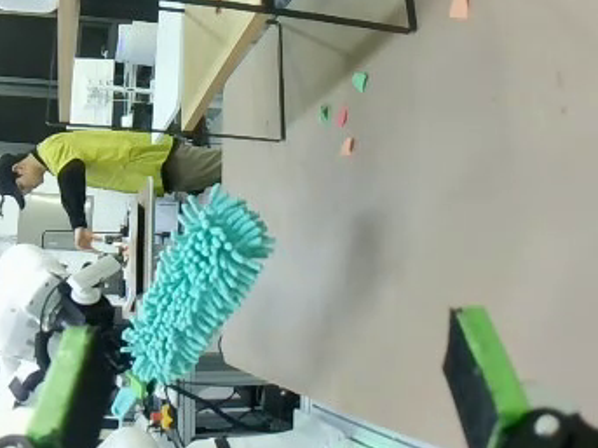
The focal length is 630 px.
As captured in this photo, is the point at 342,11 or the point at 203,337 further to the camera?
the point at 342,11

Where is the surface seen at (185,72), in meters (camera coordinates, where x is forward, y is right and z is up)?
(0.886, -0.165, 0.221)

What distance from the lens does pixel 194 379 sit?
2404mm

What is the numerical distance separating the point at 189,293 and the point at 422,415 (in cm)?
26.5

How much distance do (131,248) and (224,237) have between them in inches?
80.19

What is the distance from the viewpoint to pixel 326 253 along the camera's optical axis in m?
0.796

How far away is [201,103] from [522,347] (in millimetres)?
505

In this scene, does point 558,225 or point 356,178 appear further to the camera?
point 356,178

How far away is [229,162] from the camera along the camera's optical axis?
1.269 meters

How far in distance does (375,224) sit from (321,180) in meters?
0.162

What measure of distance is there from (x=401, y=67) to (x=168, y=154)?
2.017m

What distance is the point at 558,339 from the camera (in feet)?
1.337

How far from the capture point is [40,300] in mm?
795

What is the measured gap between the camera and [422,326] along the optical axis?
579 millimetres

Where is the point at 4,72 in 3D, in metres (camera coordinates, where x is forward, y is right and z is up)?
(4.914, -2.564, 1.295)

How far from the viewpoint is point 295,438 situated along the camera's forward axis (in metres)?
1.089

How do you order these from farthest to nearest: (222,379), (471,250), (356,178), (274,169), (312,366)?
(222,379) > (274,169) > (312,366) > (356,178) > (471,250)

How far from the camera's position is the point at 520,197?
1.478 feet

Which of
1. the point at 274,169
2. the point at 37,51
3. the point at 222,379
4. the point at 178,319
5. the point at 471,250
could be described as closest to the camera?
the point at 471,250

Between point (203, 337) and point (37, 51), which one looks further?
point (37, 51)

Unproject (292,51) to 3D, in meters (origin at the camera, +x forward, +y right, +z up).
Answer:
(0.936, -0.009, 0.264)

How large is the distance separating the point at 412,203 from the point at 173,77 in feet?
5.484

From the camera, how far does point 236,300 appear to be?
63.1 cm
